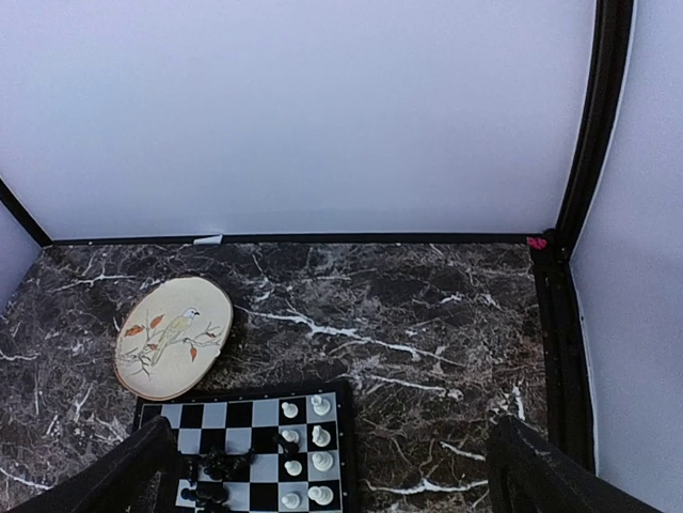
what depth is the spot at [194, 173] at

534 mm

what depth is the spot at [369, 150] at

448 mm

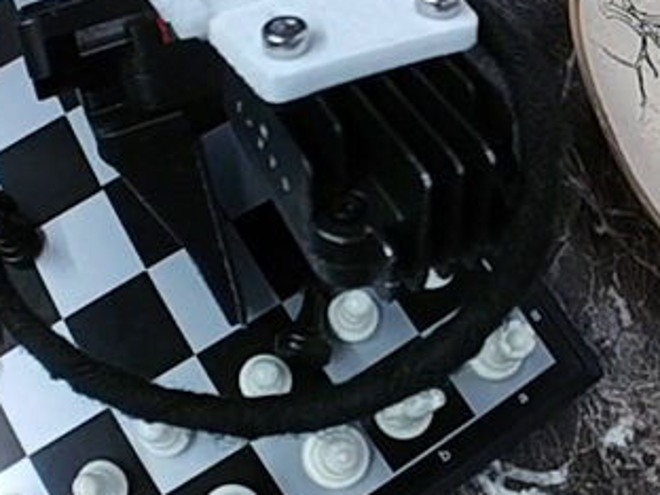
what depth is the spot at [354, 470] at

208 mm

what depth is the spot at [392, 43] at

102 mm

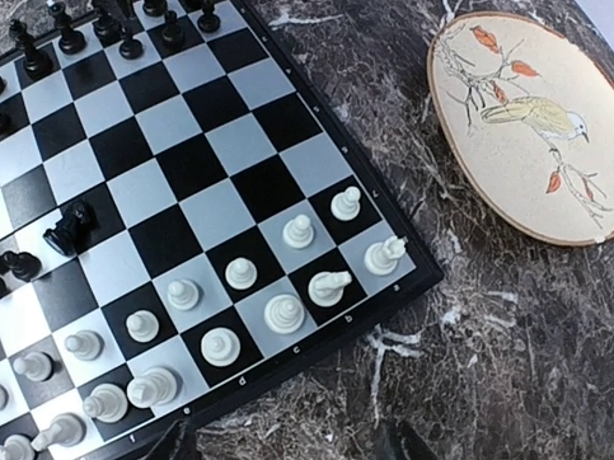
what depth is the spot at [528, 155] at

280 mm

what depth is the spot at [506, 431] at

231 mm

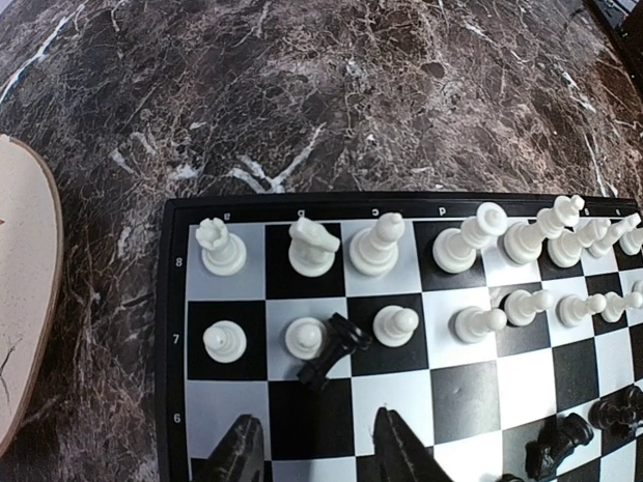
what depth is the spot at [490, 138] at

193 mm

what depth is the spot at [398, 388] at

127 mm

